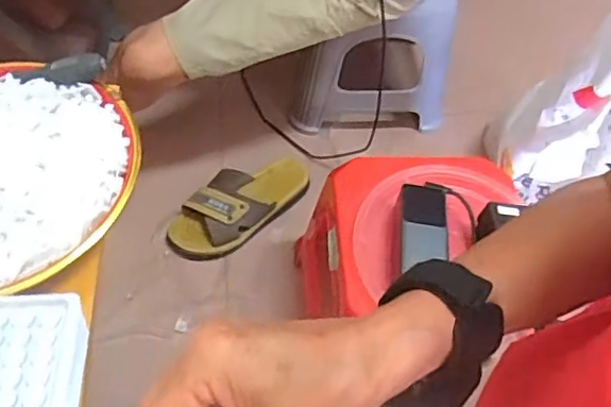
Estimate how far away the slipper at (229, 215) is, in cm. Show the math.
Edges: (176, 253), (294, 158)
True size across the view ≈ 26.5 cm
Size in the image = √((294 - 176)² + (253 - 158)²) = 151 px
Focal length ≈ 590 px
Distance = focal length · true size / size in the image = 590 · 26.5 / 151 = 103.5 cm
